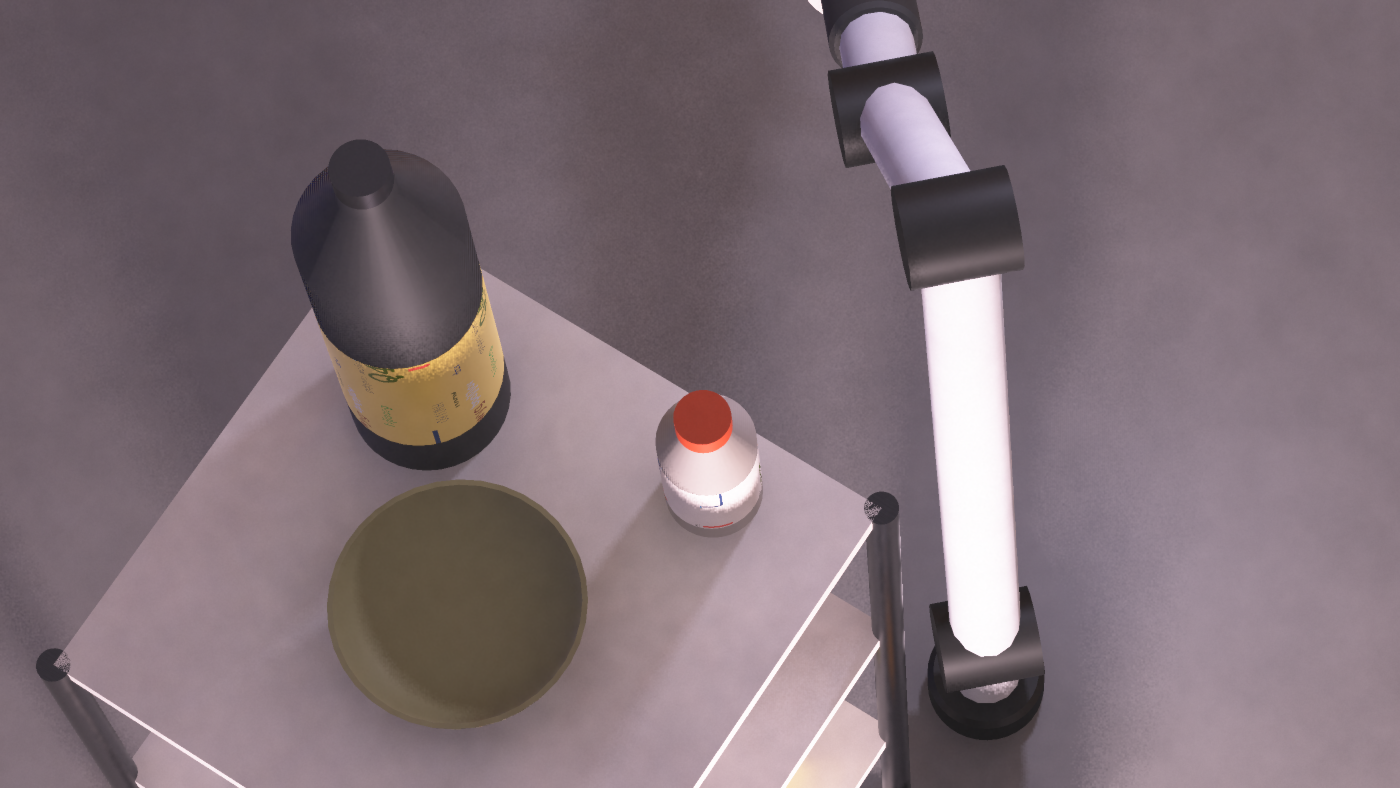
**Can you estimate how far the bowl seen at (457, 604) is from the point at (980, 662)?
Options: 0.97 metres | 1.56 metres | 2.49 metres | 0.61 metres**
0.61 metres

**camera to the point at (571, 745) distance pls
Options: 2.42 metres | 1.59 metres**
2.42 metres

**Need the closer of the point at (1257, 541) and the bottle seen at (709, 464) to the camera.
Options: the point at (1257, 541) | the bottle seen at (709, 464)**
the bottle seen at (709, 464)

